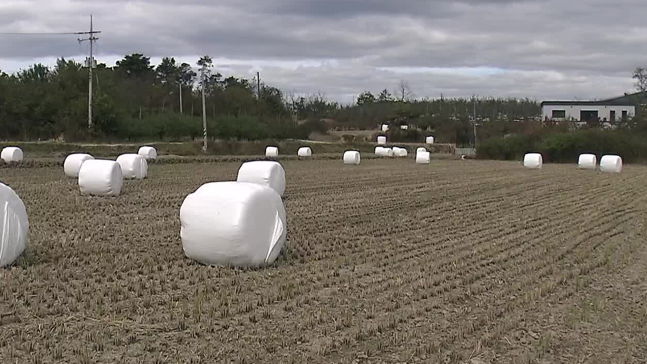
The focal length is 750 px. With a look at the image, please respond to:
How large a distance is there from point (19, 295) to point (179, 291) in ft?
5.21

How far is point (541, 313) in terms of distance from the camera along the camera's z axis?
754cm

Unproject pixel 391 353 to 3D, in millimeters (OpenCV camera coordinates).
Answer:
(533, 1358, 5996)

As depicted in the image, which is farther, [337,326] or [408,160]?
[408,160]

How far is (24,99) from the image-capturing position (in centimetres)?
5327

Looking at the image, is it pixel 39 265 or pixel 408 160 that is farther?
pixel 408 160

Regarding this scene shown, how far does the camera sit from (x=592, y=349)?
641 cm

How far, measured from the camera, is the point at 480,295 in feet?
26.9

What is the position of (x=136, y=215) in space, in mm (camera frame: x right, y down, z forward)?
(-3562, 643, 14213)

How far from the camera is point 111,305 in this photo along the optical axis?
7092 millimetres

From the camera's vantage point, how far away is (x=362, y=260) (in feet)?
33.1

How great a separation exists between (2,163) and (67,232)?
19318mm

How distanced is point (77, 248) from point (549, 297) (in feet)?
20.2

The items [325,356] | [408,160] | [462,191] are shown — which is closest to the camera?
[325,356]

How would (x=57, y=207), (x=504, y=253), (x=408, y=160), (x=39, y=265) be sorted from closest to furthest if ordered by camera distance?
1. (x=39, y=265)
2. (x=504, y=253)
3. (x=57, y=207)
4. (x=408, y=160)

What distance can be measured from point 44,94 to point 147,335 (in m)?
53.9

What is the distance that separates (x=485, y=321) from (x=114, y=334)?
337 cm

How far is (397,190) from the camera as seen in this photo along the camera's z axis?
72.5ft

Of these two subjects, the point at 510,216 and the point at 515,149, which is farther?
the point at 515,149

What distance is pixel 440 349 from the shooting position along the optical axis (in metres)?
6.13

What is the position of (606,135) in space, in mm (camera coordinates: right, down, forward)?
(19839, -3271, 53461)

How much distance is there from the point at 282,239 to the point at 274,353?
383 centimetres

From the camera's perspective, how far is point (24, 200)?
1612 cm
